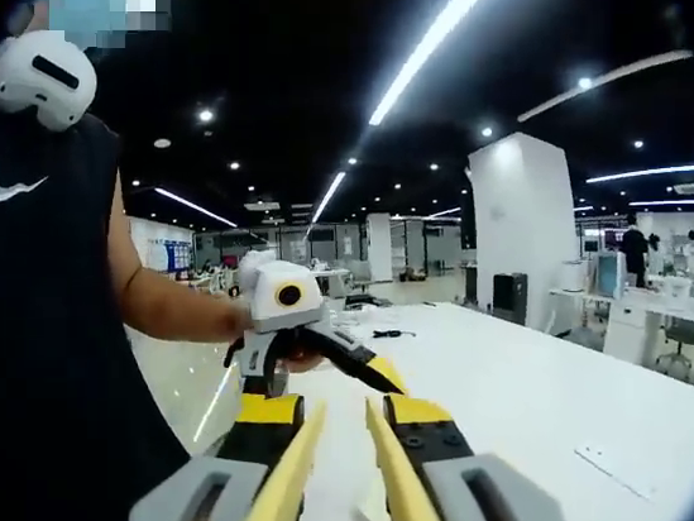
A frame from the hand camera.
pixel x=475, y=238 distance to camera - 3.53 meters
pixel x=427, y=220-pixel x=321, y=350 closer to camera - pixel x=321, y=350
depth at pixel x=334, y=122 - 2.96 meters
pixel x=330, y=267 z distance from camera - 6.44 meters
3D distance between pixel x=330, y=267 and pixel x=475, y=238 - 3.71 meters
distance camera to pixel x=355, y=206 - 6.04 meters
